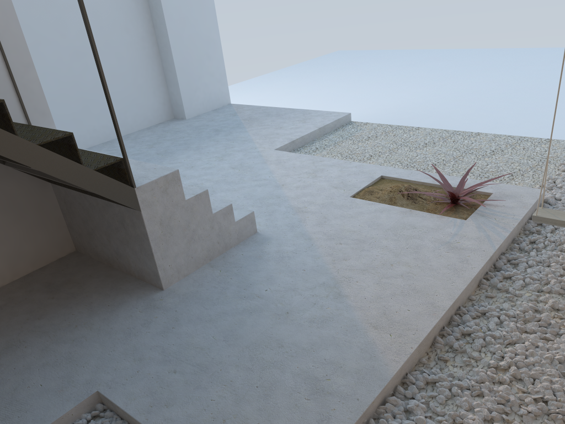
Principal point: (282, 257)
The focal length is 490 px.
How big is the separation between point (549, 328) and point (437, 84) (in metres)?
9.42

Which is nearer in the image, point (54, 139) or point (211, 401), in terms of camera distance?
point (211, 401)

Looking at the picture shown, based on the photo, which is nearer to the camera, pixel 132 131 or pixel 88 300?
pixel 88 300

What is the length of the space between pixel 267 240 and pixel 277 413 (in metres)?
1.69

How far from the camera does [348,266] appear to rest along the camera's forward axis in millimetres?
3232

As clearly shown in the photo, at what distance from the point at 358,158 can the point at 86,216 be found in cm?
303

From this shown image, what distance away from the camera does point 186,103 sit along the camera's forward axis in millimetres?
7337

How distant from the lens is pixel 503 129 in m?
7.62

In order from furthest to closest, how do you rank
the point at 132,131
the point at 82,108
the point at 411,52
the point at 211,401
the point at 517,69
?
1. the point at 411,52
2. the point at 517,69
3. the point at 132,131
4. the point at 82,108
5. the point at 211,401

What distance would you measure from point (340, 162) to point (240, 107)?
3.31 meters

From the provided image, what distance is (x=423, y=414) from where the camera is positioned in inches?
87.5

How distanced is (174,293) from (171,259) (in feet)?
0.75

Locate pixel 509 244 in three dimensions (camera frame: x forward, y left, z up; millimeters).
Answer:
(3428, -1598, 97)

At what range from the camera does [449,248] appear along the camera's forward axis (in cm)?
329

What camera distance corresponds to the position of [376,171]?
4.66 metres

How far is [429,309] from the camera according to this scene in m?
2.74

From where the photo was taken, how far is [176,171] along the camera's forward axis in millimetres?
3086

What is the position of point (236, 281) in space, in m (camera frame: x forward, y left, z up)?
(3.23, 0.31, -0.16)

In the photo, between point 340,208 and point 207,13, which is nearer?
point 340,208

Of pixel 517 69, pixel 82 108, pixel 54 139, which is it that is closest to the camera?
pixel 54 139

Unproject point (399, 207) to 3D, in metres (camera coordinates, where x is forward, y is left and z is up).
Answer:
(3.92, -0.94, 0.41)

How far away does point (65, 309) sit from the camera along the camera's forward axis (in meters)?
3.19

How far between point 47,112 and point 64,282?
4.03 feet
